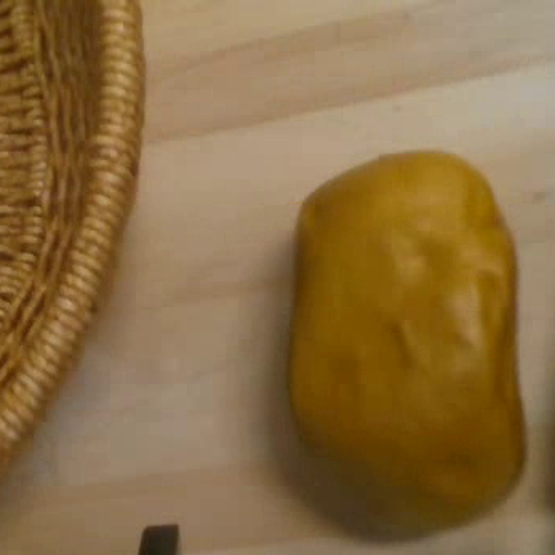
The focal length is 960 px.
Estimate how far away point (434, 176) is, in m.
0.23
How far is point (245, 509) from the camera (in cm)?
27.4
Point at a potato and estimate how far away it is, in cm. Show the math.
Pixel: (405, 343)
Endpoints: (394, 155), (412, 530)
Size in pixels = sqrt((412 - 394)^2 + (530 - 155)^2) = 375 px
Real size: about 9.3 cm
Distance from the camera = focal length * real size / size in pixels = 960 * 9.3 / 375 = 23.8 cm
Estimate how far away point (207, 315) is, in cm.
27.8
